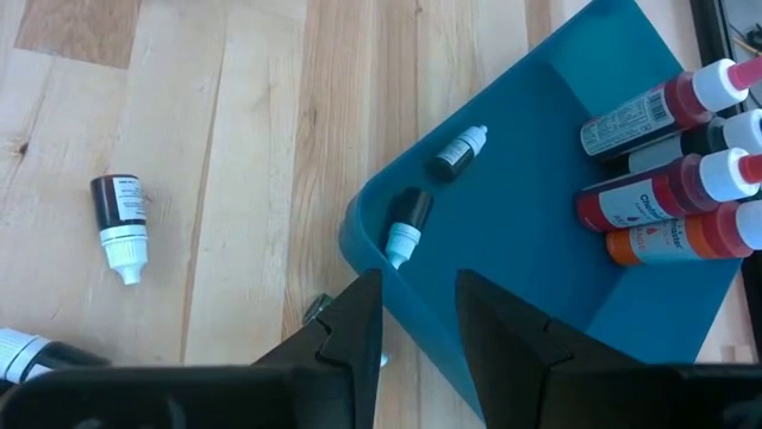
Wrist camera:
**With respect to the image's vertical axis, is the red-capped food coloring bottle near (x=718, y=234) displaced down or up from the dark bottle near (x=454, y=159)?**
down

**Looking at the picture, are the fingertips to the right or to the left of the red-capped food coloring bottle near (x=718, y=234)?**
left

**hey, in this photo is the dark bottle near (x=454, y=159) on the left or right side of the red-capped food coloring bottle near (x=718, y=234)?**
left

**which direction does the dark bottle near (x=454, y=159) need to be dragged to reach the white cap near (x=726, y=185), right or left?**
right

